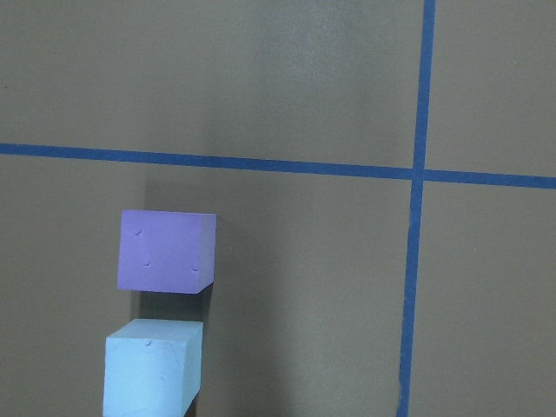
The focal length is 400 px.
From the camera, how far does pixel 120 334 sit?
30.9cm

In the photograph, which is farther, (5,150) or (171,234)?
(5,150)

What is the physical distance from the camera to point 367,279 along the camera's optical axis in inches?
13.86

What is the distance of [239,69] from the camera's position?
36.0cm

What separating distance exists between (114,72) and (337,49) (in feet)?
0.67

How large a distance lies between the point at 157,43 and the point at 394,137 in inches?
9.06

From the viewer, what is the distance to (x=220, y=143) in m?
0.36

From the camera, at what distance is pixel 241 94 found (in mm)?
360

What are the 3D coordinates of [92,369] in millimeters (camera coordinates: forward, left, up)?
(361, 168, -147)

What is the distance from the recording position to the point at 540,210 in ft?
1.14

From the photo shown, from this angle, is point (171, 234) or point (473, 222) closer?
point (171, 234)

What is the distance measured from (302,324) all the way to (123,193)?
19.9 centimetres

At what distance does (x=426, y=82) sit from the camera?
0.35 metres

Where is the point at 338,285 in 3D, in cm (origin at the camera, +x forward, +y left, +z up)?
(35.3, -5.3, -6.9)

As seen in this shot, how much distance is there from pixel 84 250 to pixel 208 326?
0.13 metres

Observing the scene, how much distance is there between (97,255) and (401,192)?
0.912 feet

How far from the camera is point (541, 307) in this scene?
1.134ft

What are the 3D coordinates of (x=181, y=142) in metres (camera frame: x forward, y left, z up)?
(0.361, 0.087, 0.059)

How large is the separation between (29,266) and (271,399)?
0.818 feet

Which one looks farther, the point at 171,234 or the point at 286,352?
the point at 286,352

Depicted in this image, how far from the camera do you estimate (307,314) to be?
35.4 cm
